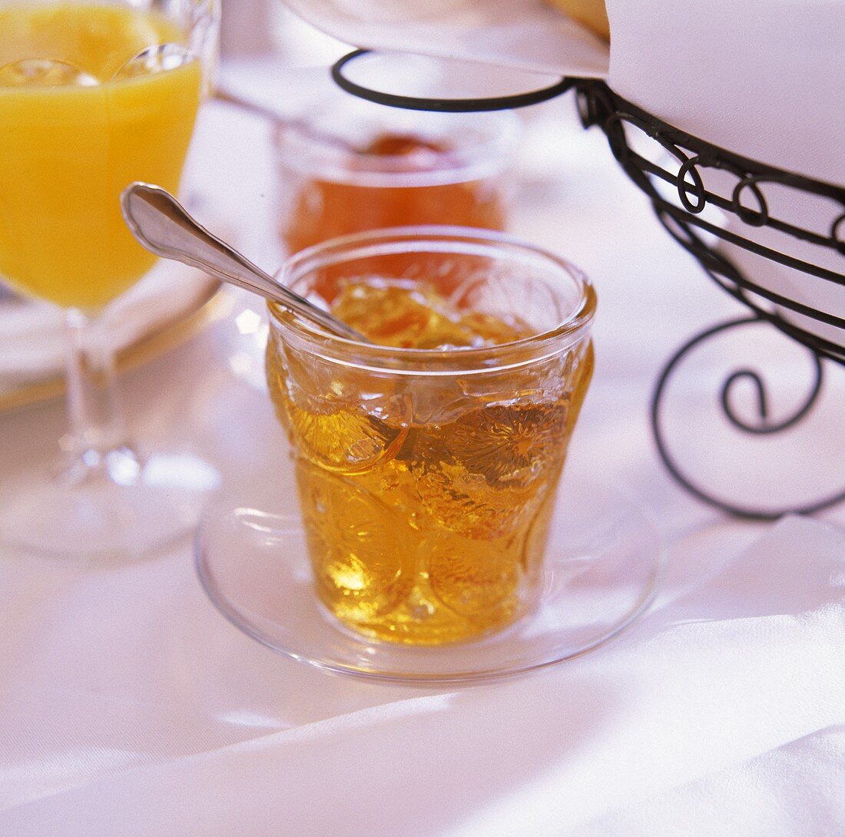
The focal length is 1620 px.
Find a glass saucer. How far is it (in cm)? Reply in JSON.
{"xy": [552, 633], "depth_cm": 39.4}
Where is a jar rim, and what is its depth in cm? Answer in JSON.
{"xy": [448, 355], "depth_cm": 35.9}
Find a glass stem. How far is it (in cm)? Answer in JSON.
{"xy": [92, 393], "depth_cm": 47.4}
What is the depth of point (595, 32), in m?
0.397
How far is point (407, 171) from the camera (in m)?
0.554
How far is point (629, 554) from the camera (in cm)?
42.4
